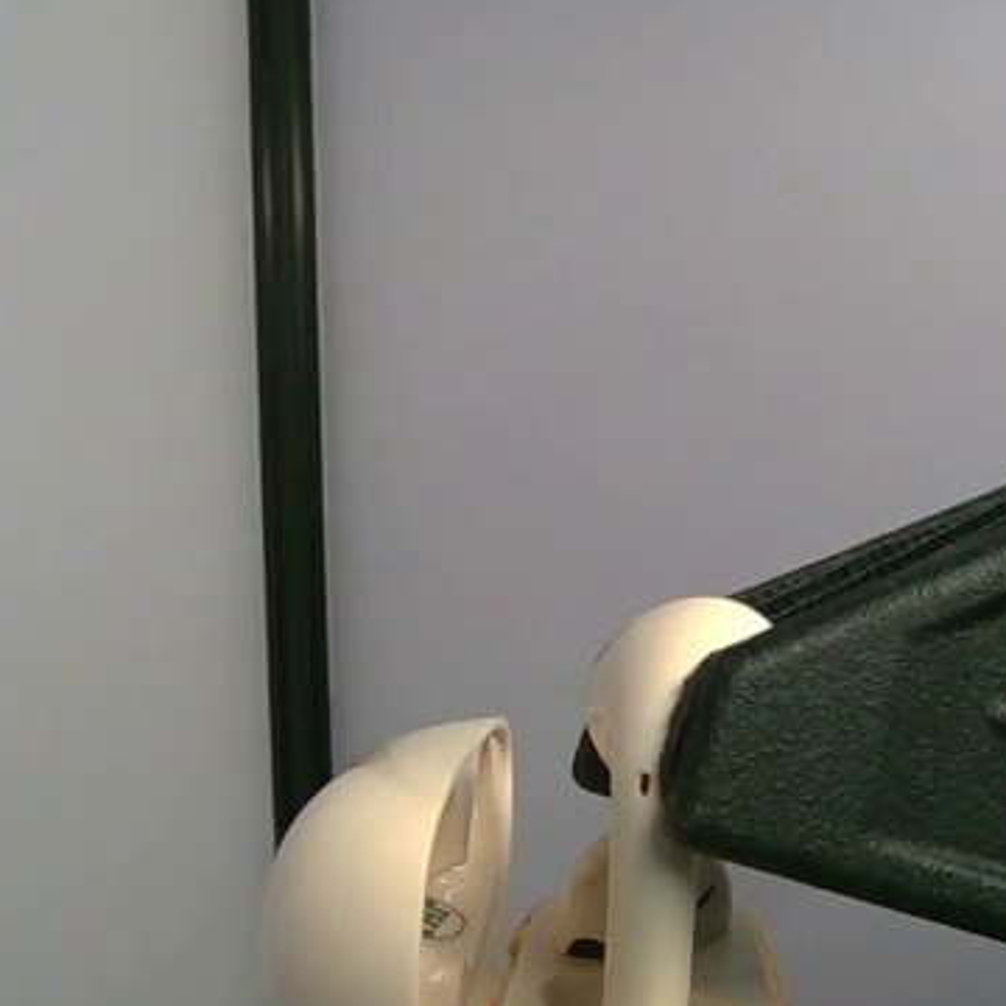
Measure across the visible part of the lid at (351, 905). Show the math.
True size ≈ 2.0 cm
Edge pixels: (267, 899), (501, 918)
Size in the image = √((501 − 267)² + (918 − 899)²) = 235 px
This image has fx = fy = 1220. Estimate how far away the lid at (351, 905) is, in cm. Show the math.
Distance from the camera = focal length × true size / size in the image = 1220 × 2.0 / 235 = 10.4 cm
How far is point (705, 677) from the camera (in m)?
0.083
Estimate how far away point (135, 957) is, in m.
0.730
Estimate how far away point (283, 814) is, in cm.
81.7
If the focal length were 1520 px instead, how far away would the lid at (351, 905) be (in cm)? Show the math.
Distance from the camera = focal length × true size / size in the image = 1520 × 2.0 / 235 = 12.9 cm
